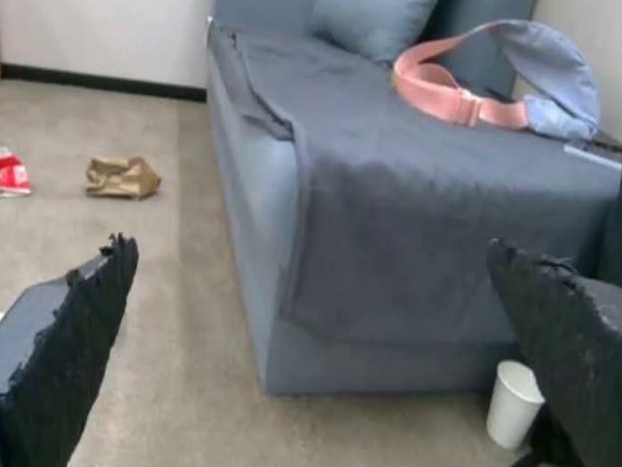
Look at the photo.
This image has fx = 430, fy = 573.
Could you estimate how far the spot at pixel x=604, y=61 is from the camera? Roughly is fine.
1.0 metres

Which object lies further away from the lens, the spot at pixel x=10, y=41 or the spot at pixel x=452, y=60?
the spot at pixel x=10, y=41

What's the depth to the spot at pixel x=35, y=207? Roughly is fine.
1.0 metres

Tell me if the spot at pixel x=149, y=157 is farther away than the spot at pixel x=366, y=418. Answer yes or no.
yes

